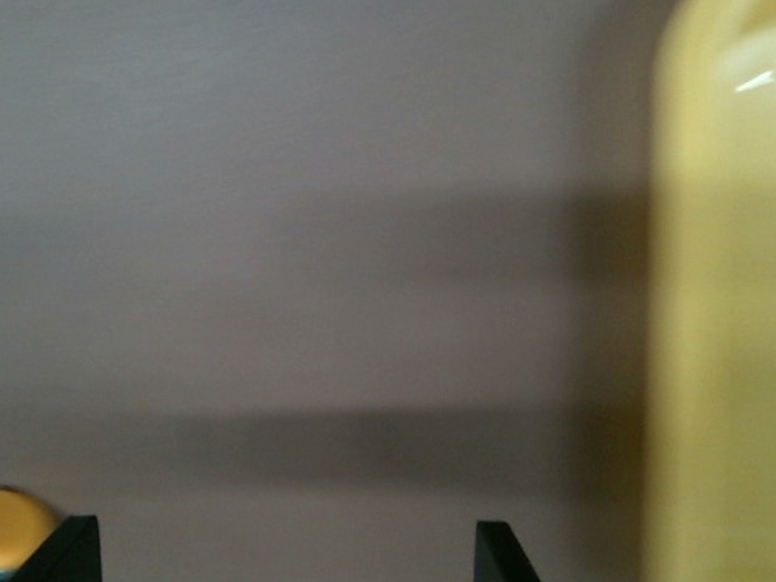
Operator: i'm wondering: would 3.4 centimetres forward take the fingertips past the yellow tray @ (753,337)? (Y/N)
Robot: N
Operator: In this image, should the gripper shift left or right to widen the gap between itself and the yellow tray @ (753,337)?
Robot: left
Operator: Should the gripper move down or up in the image if it needs to back off from the yellow tray @ (753,337)?
Robot: down
